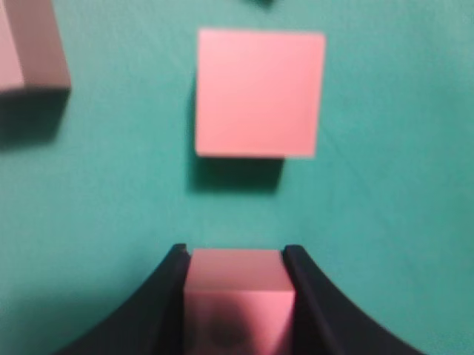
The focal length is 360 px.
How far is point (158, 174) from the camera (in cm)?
12.1
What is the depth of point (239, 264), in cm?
11.0
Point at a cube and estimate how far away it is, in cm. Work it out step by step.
Pixel: (239, 291)
Edges: (184, 302), (293, 302)
Span in the image = 293 - 184 = 109 px
Real span ≈ 2.8 cm
Distance from the camera = focal length · real span / span in the image = 360 · 2.8 / 109 = 9.2 cm
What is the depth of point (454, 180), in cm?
13.1
